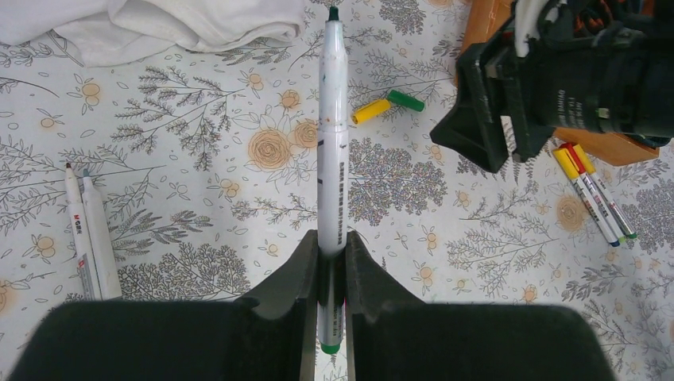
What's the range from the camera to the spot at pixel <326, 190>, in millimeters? about 107 mm
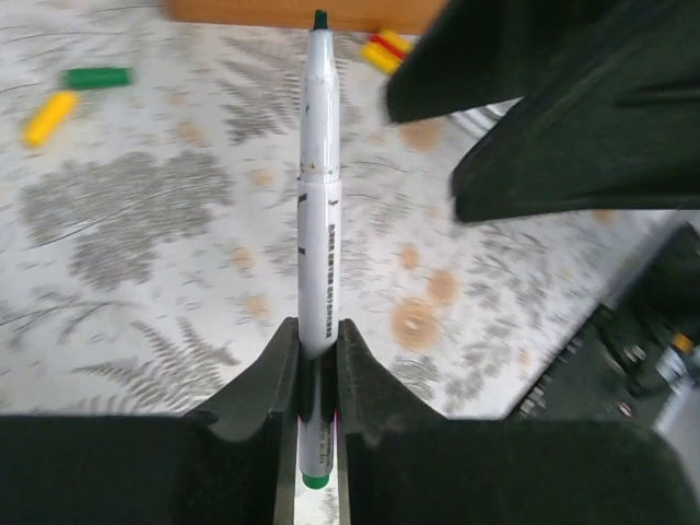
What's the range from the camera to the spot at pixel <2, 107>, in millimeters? about 280 mm
